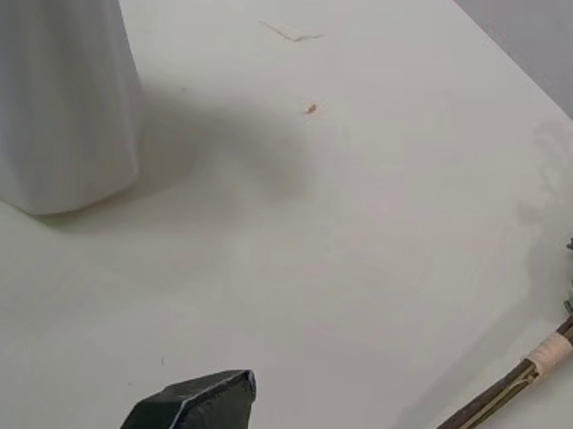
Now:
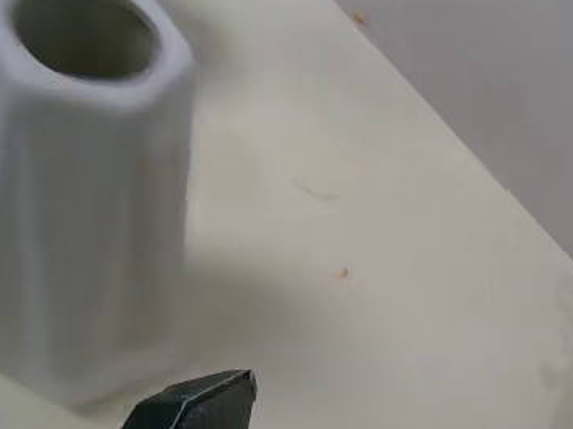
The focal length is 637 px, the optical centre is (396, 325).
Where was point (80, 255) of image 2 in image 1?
out of view
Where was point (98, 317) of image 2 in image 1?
[36, 106]
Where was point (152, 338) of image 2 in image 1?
[102, 144]
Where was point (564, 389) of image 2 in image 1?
[541, 225]
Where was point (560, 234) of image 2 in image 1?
[545, 79]
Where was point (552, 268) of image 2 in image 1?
[534, 111]
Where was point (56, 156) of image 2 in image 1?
out of view
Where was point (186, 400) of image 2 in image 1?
on the gripper
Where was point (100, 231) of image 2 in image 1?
out of view
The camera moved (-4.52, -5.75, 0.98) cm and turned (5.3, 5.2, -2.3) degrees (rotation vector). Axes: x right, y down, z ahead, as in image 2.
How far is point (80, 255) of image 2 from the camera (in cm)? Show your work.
In image 1: out of view, so can't triangulate
Estimated depth ≈ 17.1 cm
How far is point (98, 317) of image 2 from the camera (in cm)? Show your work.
In image 1: (36, 106)
Lens distortion: small
Corrected for the turn = (36, 106) rotated by (-5.3, -5.2, 2.3) degrees = (-24, 144)
Shift in y = 144 - 317 = -173 px
Pixels from centre = 144 - 325 = -181 px
Depth = (focal length × move down - pixels from centre × move ahead) / shift = (637 × (-5.75) - (-181) × 0.98) / (-173) = (-3662.75 - (-177.38)) / (-173) = -3485.37 / (-173) = 20.1 cm
